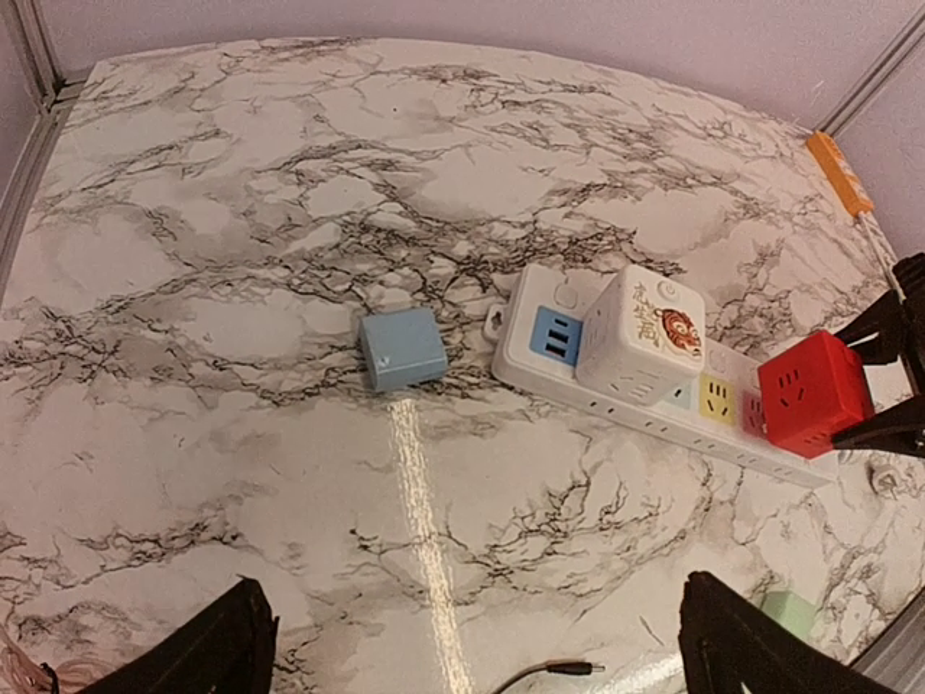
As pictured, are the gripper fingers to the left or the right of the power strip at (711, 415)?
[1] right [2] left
2
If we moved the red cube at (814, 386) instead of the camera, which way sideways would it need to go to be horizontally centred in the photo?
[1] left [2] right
1
